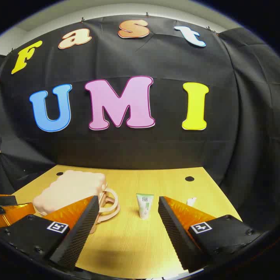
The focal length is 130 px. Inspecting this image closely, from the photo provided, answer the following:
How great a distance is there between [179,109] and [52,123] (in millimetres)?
748

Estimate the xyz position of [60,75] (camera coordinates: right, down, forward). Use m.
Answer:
(-0.447, -0.436, 0.526)

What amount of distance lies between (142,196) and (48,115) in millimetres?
720

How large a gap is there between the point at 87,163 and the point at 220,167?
3.159 ft

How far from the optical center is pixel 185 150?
72.4 centimetres

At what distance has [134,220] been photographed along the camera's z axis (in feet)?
1.255

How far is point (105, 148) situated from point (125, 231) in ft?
1.745

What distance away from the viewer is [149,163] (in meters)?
0.769

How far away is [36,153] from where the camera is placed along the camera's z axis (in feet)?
2.326

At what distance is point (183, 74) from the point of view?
569mm

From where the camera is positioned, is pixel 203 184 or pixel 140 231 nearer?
pixel 140 231

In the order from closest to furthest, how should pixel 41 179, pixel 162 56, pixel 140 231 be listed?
pixel 140 231 → pixel 162 56 → pixel 41 179

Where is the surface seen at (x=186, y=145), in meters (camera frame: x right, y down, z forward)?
(0.281, 0.034, 0.711)

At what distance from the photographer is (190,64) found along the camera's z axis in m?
0.550

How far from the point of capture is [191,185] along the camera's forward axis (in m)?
0.590

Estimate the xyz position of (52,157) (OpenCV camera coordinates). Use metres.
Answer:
(-0.673, 0.149, 0.780)

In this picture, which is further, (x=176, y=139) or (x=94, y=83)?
(x=176, y=139)

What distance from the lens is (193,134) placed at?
26.98 inches

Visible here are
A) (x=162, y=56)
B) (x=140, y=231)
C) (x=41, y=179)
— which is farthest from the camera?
(x=41, y=179)

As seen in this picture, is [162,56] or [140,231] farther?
[162,56]

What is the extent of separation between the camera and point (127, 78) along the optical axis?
22.49 inches

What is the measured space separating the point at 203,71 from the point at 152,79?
0.332m

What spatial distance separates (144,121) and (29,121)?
0.776 metres
